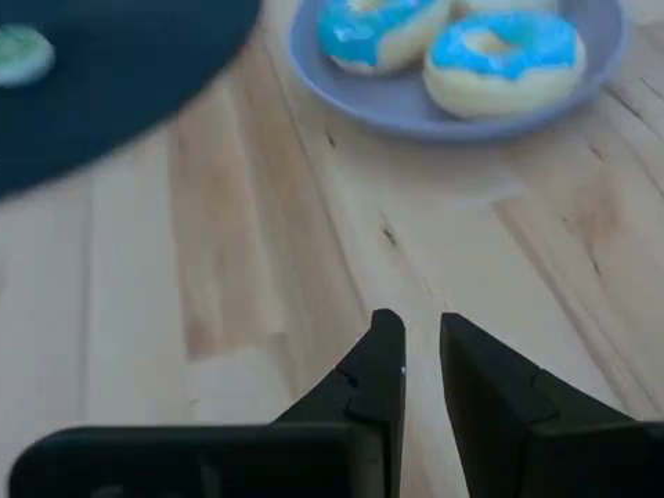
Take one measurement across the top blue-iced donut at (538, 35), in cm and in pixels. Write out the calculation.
True span ≈ 7.1 cm
Edges: (432, 46), (577, 46)
Span in pixels = 577 − 432 = 145 px
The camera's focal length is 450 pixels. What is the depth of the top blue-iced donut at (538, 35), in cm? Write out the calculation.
Depth = focal length × true span ÷ span in pixels = 450 × 7.1 ÷ 145 = 22.0 cm
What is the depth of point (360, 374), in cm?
7.4
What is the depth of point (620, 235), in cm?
20.2
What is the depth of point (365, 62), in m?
0.25
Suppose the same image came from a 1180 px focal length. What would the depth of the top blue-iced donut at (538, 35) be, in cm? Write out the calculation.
Depth = focal length × true span ÷ span in pixels = 1180 × 7.1 ÷ 145 = 57.8 cm
